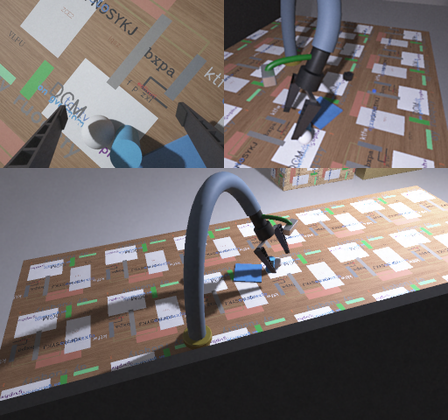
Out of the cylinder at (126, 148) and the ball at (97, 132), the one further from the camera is the ball.
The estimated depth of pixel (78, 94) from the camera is 20.5 cm.
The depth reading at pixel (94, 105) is 20.2 cm.
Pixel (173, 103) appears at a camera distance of 18.9 cm.
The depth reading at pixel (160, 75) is 19.2 cm.
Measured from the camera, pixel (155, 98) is 19.2 cm away.
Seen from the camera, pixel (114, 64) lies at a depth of 20.1 cm.
